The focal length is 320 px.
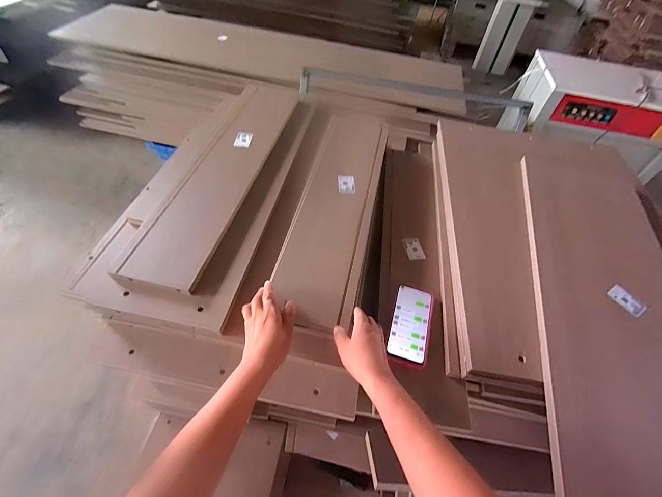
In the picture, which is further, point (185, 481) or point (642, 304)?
point (642, 304)

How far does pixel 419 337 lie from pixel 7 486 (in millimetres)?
1626

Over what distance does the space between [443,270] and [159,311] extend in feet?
1.915

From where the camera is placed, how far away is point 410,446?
383 mm

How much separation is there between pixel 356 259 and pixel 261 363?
0.945 ft

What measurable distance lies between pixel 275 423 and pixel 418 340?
1.557 feet

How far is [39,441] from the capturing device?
1247mm

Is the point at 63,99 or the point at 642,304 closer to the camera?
the point at 642,304

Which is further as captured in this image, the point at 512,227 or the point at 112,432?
the point at 112,432

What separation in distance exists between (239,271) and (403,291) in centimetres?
33.7

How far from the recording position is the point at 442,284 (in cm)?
68.2

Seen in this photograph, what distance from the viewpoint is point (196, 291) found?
23.13 inches

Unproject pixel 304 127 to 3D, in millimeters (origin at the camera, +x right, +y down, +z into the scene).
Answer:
(-82, -378, 981)

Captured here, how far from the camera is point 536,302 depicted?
625 millimetres

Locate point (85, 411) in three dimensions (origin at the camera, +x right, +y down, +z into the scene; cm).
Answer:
(-98.5, 65.5, 126.6)

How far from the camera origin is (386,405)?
413 millimetres

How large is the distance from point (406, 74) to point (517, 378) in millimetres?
2075

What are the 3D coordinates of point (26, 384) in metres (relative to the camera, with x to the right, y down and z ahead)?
(-1.311, 0.584, 1.357)

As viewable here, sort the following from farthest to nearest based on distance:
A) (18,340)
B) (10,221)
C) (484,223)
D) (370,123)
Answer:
(10,221), (18,340), (370,123), (484,223)

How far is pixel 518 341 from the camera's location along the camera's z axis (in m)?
0.573

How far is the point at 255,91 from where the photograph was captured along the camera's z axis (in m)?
1.025

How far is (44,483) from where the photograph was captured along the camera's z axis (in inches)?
45.46

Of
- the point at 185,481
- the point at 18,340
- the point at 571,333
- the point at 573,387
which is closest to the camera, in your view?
the point at 185,481
